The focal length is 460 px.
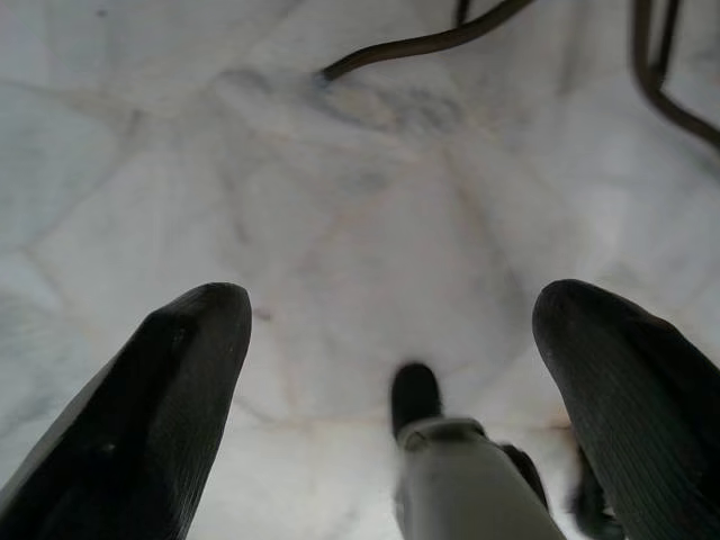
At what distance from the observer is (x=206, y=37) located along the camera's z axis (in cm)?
82.9

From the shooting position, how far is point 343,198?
69.5 centimetres

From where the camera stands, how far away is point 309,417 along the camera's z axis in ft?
2.142

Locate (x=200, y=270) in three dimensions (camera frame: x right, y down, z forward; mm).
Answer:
(-250, -3, 694)

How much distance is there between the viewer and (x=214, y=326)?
0.080 meters

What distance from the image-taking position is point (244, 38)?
81.3 centimetres

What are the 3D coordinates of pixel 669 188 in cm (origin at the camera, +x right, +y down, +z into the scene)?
(51.9, -14.4, 77.6)

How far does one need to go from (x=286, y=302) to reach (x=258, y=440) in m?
0.201

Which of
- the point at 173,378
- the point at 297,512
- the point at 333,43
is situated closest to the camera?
the point at 173,378

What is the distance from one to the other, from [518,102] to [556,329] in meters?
0.750

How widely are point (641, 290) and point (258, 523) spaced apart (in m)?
0.656

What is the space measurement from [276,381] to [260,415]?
0.052m

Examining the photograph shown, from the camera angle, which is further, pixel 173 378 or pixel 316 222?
pixel 316 222

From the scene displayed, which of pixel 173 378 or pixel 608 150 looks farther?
pixel 608 150

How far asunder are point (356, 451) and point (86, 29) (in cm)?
90.4

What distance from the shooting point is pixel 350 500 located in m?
0.637

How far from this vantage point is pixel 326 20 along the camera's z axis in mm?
790

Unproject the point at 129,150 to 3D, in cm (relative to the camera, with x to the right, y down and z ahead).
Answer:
(-41.7, -21.7, 80.5)

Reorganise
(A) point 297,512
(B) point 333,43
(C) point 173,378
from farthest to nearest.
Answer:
(B) point 333,43 → (A) point 297,512 → (C) point 173,378

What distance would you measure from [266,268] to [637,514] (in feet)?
2.122

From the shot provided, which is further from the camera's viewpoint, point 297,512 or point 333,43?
point 333,43

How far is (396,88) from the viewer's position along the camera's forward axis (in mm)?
730

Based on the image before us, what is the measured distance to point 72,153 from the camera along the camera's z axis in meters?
0.825
